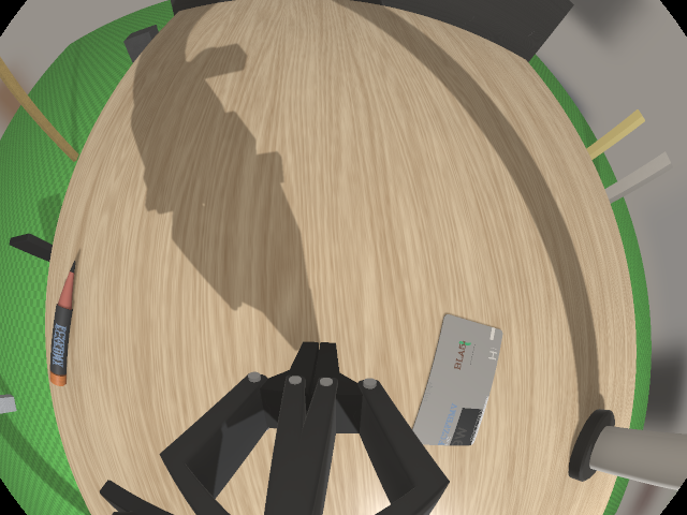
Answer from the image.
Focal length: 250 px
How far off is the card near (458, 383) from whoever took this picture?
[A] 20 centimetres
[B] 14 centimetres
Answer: B
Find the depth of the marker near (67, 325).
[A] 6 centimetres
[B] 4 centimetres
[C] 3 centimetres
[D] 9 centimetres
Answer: D
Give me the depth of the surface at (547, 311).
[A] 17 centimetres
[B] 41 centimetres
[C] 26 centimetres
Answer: A
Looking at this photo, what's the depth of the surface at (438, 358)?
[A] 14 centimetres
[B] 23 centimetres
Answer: A
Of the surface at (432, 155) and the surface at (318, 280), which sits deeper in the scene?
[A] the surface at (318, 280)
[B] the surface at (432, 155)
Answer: B
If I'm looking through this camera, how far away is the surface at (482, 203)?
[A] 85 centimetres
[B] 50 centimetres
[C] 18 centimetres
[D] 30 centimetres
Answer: C
